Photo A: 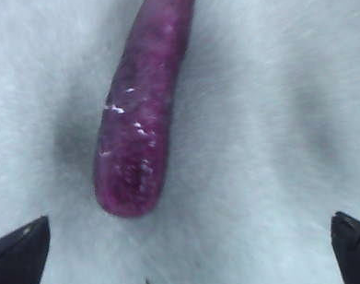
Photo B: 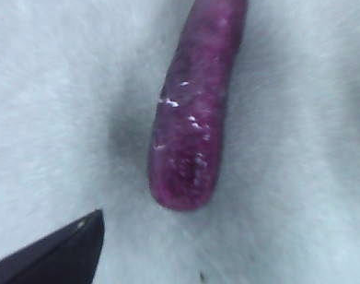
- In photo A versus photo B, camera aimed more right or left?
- Right.
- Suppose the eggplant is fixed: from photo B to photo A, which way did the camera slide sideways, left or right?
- Right.
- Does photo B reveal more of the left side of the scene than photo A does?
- Yes.
